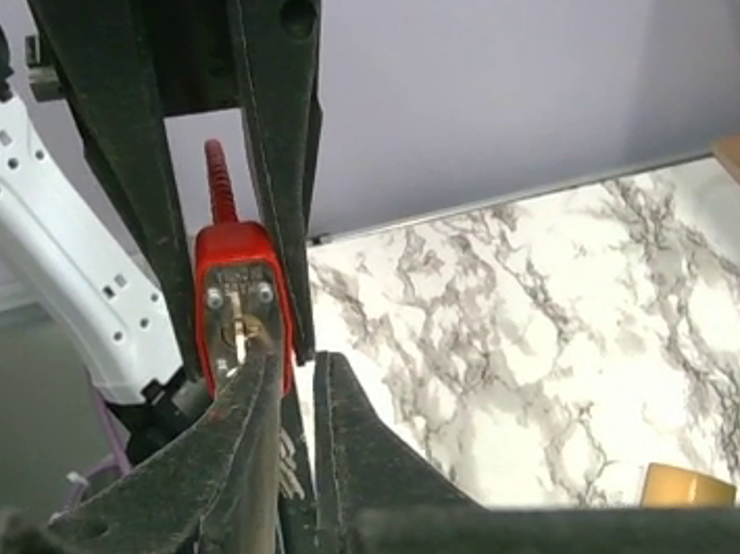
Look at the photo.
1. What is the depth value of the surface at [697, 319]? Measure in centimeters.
68.3 cm
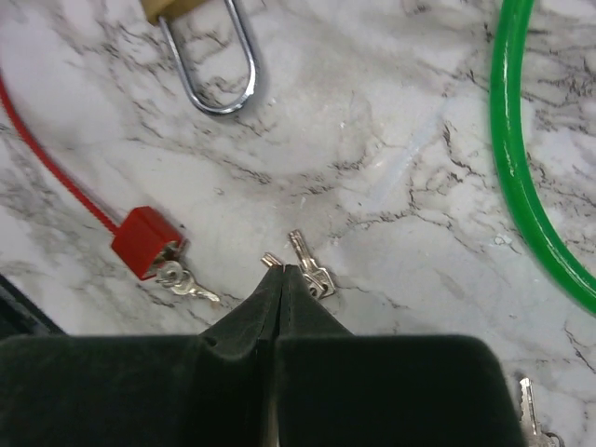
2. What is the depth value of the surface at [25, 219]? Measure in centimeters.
25.7 cm
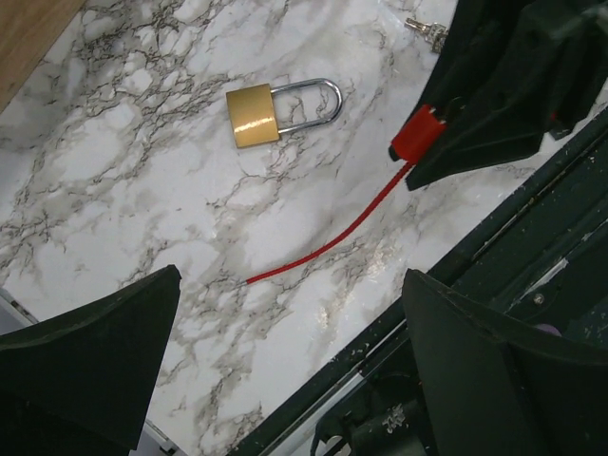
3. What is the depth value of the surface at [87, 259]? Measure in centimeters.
42.2 cm
